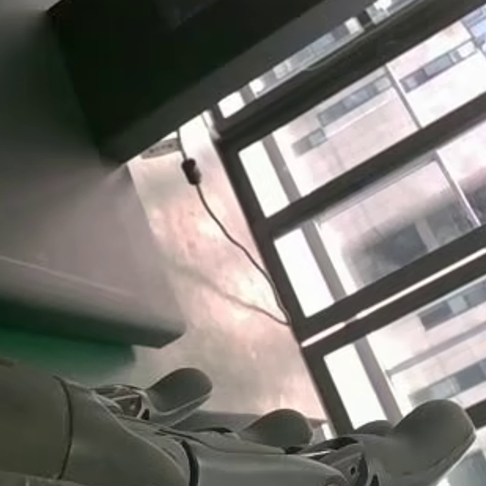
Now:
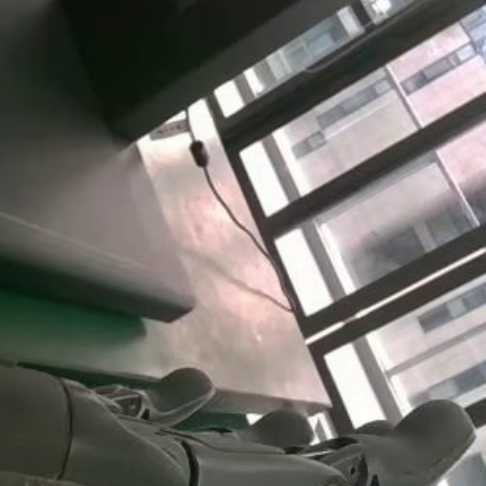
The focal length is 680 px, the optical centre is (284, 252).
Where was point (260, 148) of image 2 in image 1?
[259, 147]
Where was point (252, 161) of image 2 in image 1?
[251, 161]
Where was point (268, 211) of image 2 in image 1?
[267, 212]
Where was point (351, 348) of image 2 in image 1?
[352, 348]
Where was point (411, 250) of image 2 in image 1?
[412, 249]
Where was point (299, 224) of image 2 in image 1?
[299, 224]
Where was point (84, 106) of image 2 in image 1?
[72, 129]
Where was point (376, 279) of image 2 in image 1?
[377, 279]
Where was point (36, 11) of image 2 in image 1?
[24, 33]
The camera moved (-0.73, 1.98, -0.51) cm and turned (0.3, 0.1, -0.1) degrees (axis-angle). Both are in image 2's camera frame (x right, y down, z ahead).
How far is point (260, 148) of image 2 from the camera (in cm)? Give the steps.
Match in image 1: (259, 147)
Lens distortion: small
Without the rotation = (259, 147) rotated by (-0.3, -0.1, 0.1) degrees = (258, 151)
Shift in y = 151 - 148 = 3 px, too small to triangulate
Depth ~ 351.9 cm
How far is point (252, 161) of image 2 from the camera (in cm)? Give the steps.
Match in image 1: (251, 161)
Lens distortion: small
Without the rotation = (251, 161) rotated by (-0.3, -0.1, 0.1) degrees = (250, 165)
Shift in y = 165 - 161 = 4 px, too small to triangulate
Depth ~ 351.9 cm
